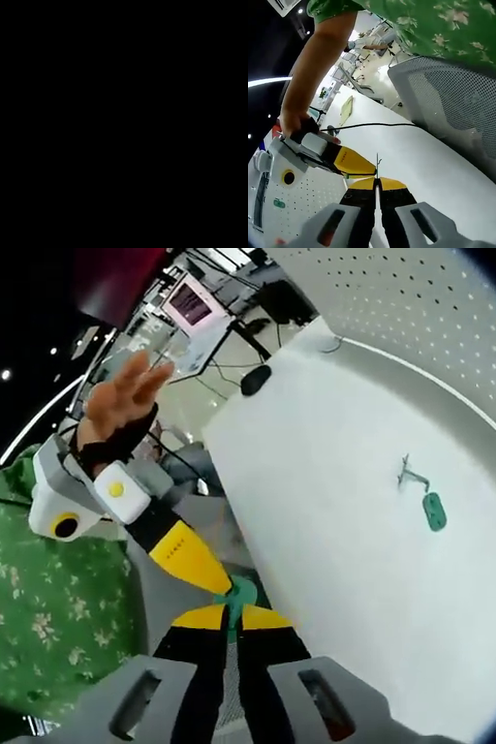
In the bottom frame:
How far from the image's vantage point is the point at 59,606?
0.143m

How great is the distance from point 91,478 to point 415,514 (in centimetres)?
30.9

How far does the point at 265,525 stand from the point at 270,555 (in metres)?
0.051

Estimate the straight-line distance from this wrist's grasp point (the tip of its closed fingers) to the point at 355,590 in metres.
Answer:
0.170

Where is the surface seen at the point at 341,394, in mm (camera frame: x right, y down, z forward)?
(167, -177, 330)

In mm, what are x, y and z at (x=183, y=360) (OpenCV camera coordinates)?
(-250, -556, 734)

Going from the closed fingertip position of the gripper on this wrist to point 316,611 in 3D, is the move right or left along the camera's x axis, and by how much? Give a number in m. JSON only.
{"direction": "right", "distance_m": 0.089}

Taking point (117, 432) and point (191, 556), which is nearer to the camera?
point (191, 556)

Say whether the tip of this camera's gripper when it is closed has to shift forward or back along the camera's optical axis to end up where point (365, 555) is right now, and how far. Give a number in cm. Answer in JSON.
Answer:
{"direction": "forward", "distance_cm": 10.5}

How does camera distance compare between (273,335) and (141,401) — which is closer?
(141,401)

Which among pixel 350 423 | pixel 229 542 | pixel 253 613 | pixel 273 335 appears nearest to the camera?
pixel 253 613

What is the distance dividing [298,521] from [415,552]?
0.173m

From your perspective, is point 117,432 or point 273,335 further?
point 273,335

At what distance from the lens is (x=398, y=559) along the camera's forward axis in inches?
7.95

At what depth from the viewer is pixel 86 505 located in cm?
13.9

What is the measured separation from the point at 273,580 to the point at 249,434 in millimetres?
301

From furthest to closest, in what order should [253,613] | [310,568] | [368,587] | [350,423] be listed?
[350,423]
[310,568]
[368,587]
[253,613]

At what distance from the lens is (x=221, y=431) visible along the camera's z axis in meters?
0.537

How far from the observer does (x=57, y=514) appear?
0.115m

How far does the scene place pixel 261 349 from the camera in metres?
0.758

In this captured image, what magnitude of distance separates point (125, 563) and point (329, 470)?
0.328 meters

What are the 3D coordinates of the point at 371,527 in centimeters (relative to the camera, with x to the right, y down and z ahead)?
(15.4, 3.7, 23.8)

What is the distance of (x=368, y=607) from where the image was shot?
203 mm

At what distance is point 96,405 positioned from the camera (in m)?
0.109

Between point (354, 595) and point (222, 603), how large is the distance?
0.185 metres

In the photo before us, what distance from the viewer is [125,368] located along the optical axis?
0.106 m

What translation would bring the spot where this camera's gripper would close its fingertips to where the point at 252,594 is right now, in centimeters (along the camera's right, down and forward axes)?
(0.2, 0.0, -0.4)
